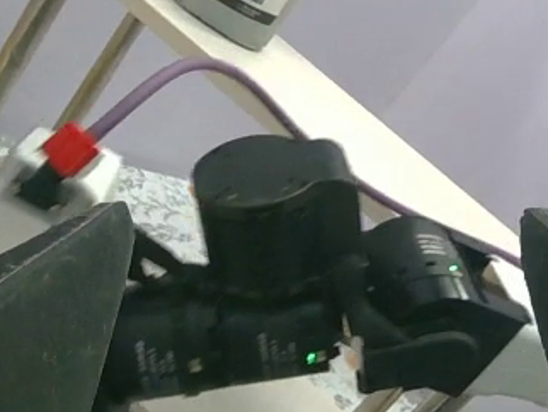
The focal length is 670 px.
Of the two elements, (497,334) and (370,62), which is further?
(370,62)

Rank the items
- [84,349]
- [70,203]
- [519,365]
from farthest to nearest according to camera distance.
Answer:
[519,365]
[70,203]
[84,349]

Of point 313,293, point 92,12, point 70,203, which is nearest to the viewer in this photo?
point 70,203

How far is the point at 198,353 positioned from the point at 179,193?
29.39 inches

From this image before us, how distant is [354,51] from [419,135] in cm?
19.2

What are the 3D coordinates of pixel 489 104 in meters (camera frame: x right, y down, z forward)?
(0.358, -0.167, 1.074)

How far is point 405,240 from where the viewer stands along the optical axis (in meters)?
0.340

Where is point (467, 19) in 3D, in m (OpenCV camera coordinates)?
(0.342, -0.329, 1.136)

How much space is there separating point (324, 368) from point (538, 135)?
79.8cm

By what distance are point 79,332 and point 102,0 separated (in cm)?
79.4

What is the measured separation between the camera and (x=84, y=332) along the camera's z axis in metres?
0.130

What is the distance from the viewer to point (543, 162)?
3.251ft

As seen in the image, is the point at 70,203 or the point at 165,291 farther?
the point at 165,291

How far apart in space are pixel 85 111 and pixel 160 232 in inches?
9.33

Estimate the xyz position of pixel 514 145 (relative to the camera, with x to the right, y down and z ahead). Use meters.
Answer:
(0.383, -0.095, 1.029)

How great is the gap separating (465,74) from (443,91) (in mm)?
50

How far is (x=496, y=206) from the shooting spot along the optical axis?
40.76 inches

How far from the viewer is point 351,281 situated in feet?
1.010

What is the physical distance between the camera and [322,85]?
0.644 m

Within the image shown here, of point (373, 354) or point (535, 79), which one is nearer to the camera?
point (373, 354)

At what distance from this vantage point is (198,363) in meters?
0.320

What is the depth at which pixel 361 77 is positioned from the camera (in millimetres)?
1143

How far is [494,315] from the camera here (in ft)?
1.042
